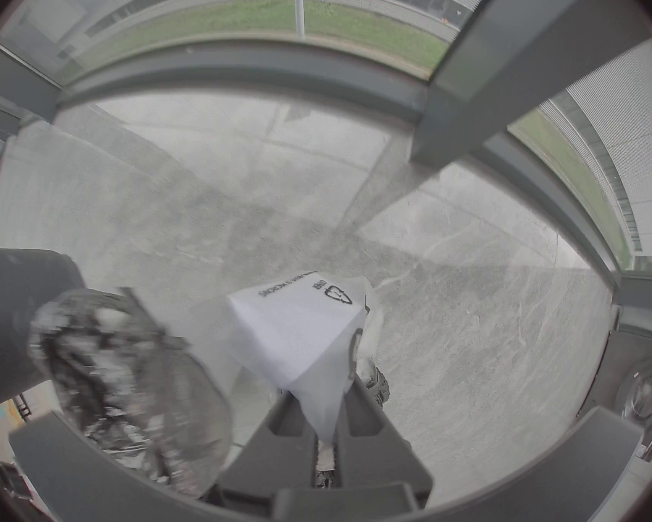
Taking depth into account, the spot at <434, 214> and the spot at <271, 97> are 0.39 m apart.
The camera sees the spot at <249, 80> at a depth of 0.30 m.
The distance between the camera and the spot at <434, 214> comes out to 0.34 m.
